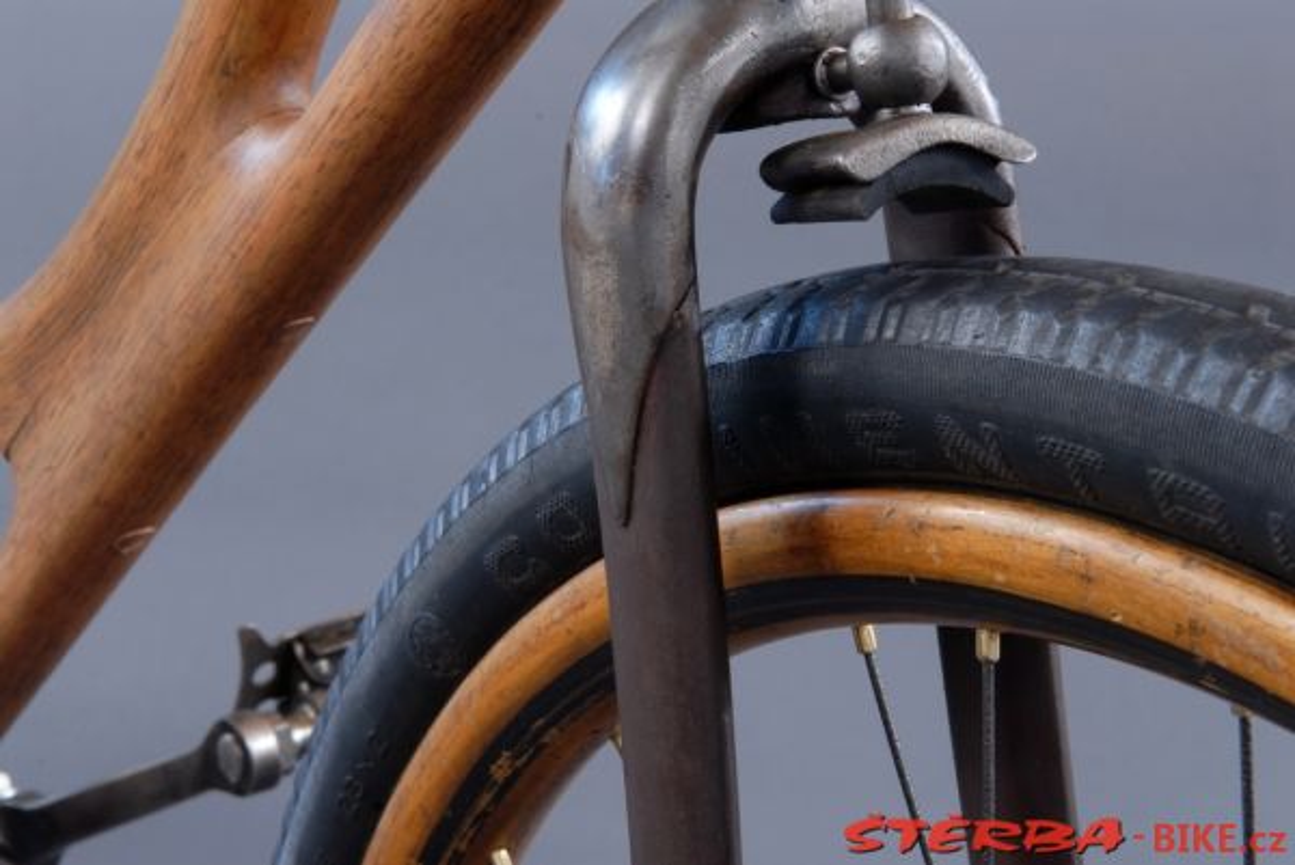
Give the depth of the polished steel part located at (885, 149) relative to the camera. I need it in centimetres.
90.3
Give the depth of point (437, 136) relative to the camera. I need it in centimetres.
104.5
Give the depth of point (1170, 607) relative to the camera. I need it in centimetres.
85.9
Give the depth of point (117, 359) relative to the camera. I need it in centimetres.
112.5
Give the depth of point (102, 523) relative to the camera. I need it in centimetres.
114.9
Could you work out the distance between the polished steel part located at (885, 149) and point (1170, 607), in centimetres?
13.0
